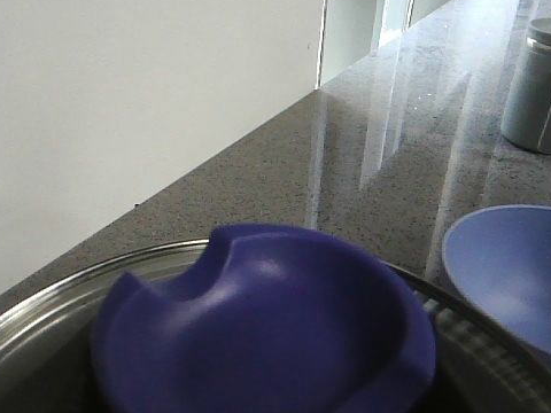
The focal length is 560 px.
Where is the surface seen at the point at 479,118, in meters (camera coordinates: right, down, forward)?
(0.249, -0.108, 0.698)

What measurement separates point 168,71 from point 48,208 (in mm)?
154

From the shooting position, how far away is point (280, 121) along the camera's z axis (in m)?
0.665

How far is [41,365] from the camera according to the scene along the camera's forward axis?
0.282 ft

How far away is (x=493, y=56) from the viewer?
0.901 m

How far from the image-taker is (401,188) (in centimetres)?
54.9

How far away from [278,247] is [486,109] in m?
0.674

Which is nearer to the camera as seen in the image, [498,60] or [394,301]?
[394,301]

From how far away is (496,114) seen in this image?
71.0 centimetres

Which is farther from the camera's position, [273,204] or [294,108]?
[294,108]

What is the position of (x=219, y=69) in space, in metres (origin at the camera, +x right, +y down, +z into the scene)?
(-0.054, -0.134, 0.546)

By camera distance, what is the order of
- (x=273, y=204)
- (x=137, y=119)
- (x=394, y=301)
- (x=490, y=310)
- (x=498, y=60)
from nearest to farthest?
(x=394, y=301) → (x=490, y=310) → (x=137, y=119) → (x=273, y=204) → (x=498, y=60)

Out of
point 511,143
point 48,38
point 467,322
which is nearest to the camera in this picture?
point 467,322

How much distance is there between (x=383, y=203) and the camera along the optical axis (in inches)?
20.61

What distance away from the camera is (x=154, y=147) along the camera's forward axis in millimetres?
494

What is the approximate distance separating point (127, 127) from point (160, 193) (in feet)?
0.269

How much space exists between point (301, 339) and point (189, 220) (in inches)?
15.27

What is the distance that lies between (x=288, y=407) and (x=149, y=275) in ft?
0.319

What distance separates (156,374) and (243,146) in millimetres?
522

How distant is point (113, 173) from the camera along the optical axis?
459 mm

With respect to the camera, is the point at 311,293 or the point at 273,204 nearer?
the point at 311,293

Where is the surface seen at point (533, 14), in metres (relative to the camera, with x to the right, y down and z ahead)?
(0.513, -0.383, 1.138)

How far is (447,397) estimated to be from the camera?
4.06 inches
